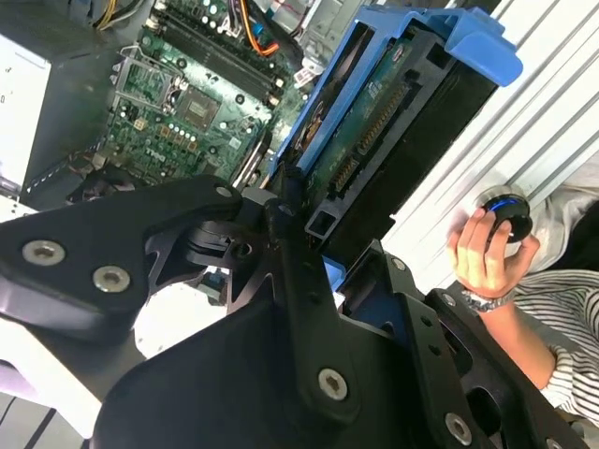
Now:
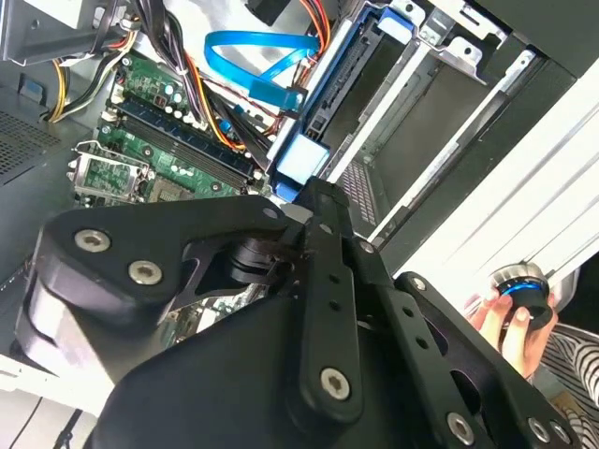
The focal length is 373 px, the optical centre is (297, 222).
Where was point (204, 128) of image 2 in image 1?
[236, 35]
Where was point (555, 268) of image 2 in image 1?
[536, 190]
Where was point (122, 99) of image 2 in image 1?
[165, 7]
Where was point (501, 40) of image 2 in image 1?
out of view
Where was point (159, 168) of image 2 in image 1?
[191, 80]
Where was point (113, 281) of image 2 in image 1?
on the gripper
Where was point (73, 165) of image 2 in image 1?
[117, 68]
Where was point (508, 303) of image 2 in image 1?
[493, 217]
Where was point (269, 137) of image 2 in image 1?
[295, 37]
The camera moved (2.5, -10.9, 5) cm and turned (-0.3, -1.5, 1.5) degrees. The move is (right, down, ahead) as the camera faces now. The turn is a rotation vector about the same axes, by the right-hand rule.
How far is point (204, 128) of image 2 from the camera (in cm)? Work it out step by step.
Match in image 1: (236, 35)
Lens distortion: small
With the camera's turn undone = (236, 35) rotated by (0.3, 1.5, -1.5) degrees = (241, 35)
Shift in y = 35 − 128 = -93 px
Pixels from centre = 35 − 222 = -187 px
Depth = (focal length × move down − pixels from centre × move ahead) / shift = (373 × (-10.9) − (-187) × 5) / (-93) = (-4065.7 − (-935)) / (-93) = -3130.7 / (-93) = 33.7 cm
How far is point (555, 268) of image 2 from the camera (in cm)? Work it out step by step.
Match in image 1: (536, 190)
Lens distortion: small
With the camera's turn undone = (536, 190) rotated by (0.3, 1.5, -1.5) degrees = (549, 181)
Shift in y = 181 − 268 = -87 px
Pixels from centre = 181 − 222 = -41 px
Depth = (focal length × move down − pixels from centre × move ahead) / shift = (373 × (-10.9) − (-41) × 5) / (-87) = (-4065.7 − (-205)) / (-87) = -3860.7 / (-87) = 44.4 cm
